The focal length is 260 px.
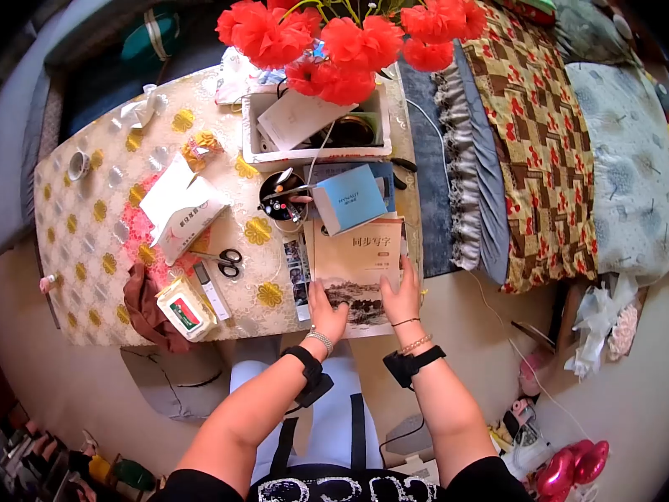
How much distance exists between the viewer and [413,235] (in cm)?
60.8

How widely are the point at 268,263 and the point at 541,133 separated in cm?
100.2

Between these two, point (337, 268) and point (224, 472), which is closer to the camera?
point (224, 472)

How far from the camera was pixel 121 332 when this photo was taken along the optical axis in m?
0.556

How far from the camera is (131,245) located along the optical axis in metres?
0.516

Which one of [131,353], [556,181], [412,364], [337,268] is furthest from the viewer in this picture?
[131,353]

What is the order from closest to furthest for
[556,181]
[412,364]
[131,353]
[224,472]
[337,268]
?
1. [224,472]
2. [412,364]
3. [337,268]
4. [556,181]
5. [131,353]

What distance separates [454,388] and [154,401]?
55.78 inches

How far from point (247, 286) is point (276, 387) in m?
0.331

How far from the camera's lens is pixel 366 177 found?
17.14 inches

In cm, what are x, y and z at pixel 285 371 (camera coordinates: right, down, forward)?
(-6.9, 16.8, 33.0)

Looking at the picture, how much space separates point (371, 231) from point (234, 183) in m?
0.325

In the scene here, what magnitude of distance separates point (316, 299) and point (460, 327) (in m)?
1.110

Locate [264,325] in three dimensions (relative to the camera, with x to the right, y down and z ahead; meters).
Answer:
(-0.177, 0.185, 0.611)

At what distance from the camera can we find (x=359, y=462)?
38.2cm

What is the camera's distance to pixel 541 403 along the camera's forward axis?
50.16 inches

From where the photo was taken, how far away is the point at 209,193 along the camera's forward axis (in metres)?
0.498

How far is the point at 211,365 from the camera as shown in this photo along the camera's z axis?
0.965 meters

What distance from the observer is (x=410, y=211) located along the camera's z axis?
0.602m

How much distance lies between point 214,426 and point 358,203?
402mm

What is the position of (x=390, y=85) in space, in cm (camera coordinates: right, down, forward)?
(14.1, -42.1, 54.0)

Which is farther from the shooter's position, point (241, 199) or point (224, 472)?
point (241, 199)
